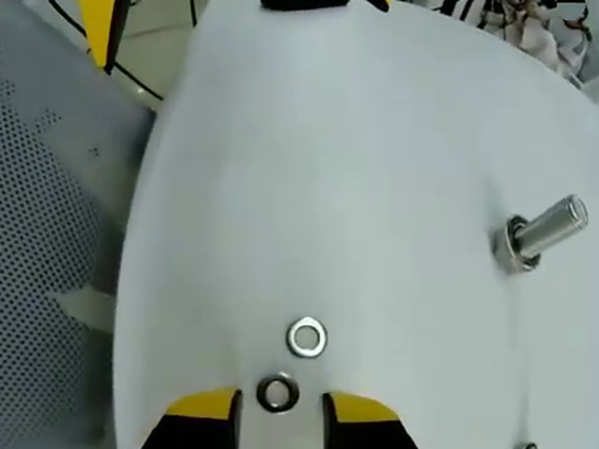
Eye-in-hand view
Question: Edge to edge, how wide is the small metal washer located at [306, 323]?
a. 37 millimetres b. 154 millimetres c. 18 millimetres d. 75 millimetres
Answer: c.

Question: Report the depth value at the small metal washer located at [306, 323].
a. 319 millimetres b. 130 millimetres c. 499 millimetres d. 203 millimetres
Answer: b.

